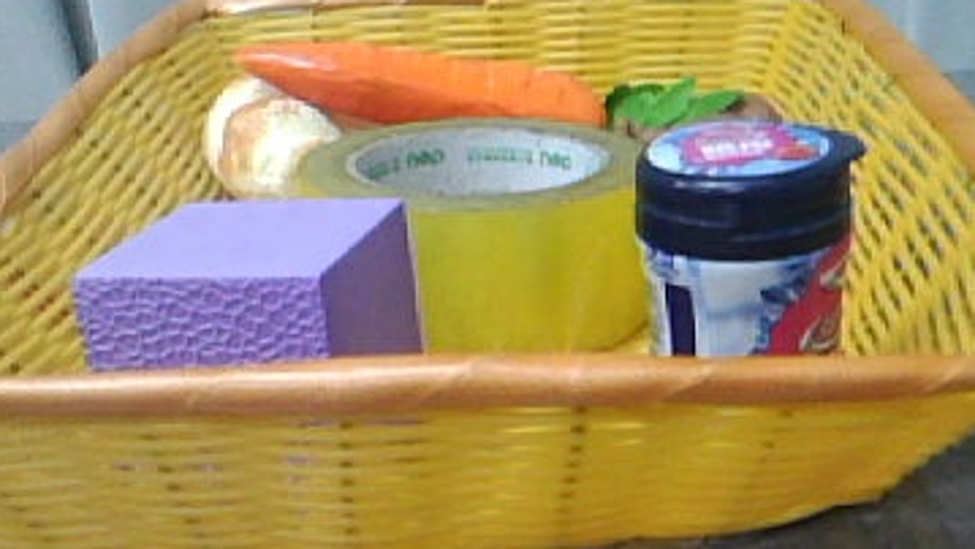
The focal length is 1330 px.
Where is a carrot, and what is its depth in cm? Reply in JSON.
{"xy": [365, 80], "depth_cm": 50.0}
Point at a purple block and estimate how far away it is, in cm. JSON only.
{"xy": [232, 278], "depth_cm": 28.8}
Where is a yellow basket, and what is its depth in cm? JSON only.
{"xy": [444, 466], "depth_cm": 26.5}
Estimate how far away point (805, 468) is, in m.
0.276
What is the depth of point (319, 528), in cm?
27.9
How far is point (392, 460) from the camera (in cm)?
26.2
